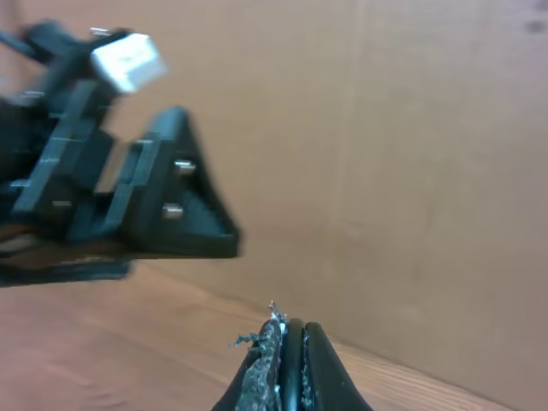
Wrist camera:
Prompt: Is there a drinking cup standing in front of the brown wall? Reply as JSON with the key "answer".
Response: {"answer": "no"}

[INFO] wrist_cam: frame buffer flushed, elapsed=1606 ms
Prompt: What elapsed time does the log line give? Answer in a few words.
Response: 1606 ms

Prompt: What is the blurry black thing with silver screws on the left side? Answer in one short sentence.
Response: It looks like part of a robot gripper.

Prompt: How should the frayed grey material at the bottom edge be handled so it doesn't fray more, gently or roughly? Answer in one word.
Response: Gently

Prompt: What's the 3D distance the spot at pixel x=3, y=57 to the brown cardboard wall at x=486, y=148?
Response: roughly 983 millimeters

